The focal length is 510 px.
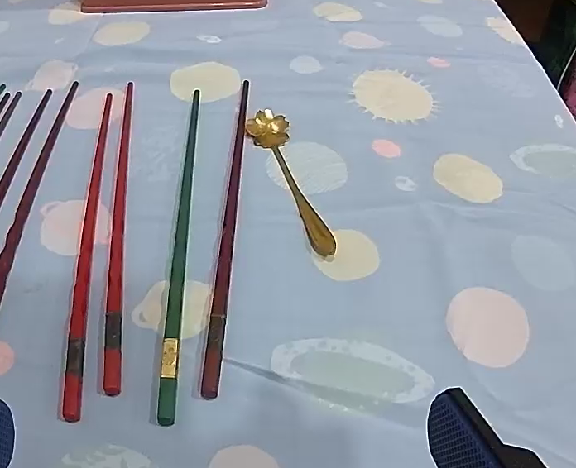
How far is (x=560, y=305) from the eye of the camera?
256mm

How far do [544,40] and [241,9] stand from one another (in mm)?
721

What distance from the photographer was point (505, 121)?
36.5cm

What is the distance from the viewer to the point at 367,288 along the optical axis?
0.26 metres

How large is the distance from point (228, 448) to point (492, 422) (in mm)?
120

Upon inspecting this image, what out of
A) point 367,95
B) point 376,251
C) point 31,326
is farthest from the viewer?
point 367,95

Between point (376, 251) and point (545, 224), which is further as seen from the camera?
point (545, 224)

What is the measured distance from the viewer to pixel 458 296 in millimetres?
255

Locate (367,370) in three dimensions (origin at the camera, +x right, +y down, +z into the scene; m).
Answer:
(0.037, 0.061, 0.225)

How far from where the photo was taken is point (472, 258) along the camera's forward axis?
0.894ft

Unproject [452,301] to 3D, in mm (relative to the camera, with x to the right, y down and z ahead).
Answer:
(85, 34, 253)

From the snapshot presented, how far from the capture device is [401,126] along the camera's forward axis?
347 mm

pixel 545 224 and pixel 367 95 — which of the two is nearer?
pixel 545 224

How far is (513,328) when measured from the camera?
9.63 inches

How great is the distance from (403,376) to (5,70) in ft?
1.27

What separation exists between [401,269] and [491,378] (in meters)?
0.07

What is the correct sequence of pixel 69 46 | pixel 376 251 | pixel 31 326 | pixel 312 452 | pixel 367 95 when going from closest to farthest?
1. pixel 312 452
2. pixel 31 326
3. pixel 376 251
4. pixel 367 95
5. pixel 69 46

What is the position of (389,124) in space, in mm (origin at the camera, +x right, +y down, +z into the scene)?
(71, -76, 346)

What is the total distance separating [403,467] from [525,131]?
0.28 meters

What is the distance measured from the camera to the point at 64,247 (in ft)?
0.84

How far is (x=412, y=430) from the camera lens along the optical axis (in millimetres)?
208

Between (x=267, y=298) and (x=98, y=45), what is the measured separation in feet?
0.95

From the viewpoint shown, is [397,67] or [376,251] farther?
[397,67]
